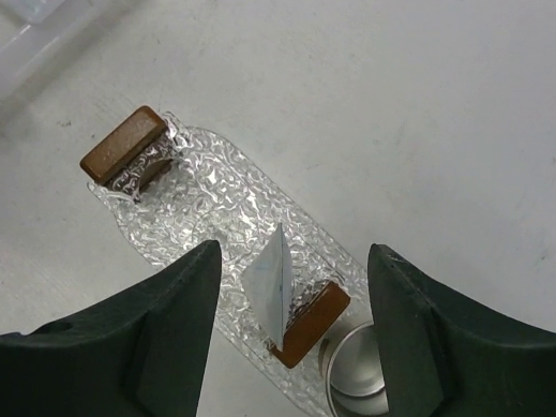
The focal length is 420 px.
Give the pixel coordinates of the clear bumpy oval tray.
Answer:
(211, 202)

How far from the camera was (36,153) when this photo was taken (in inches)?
14.11

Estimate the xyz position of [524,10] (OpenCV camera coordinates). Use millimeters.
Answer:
(246, -198, 400)

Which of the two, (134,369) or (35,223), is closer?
(134,369)

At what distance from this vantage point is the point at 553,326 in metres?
0.35

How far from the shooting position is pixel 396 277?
4.20 inches

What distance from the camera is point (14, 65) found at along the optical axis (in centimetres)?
33.2

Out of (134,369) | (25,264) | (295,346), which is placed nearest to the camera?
(134,369)

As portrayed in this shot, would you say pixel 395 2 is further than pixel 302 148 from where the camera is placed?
Yes

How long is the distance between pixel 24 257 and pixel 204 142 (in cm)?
17.0

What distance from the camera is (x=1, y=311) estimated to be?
1.111 feet

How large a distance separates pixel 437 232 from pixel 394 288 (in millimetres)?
280

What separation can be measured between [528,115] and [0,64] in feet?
1.49

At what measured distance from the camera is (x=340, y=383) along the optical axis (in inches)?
13.17

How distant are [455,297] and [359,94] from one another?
0.31 m

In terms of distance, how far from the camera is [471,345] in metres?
0.06

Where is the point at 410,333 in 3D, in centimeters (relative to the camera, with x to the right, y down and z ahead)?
(2.9, 2.8, 9.2)

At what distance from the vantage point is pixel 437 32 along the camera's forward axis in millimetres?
393
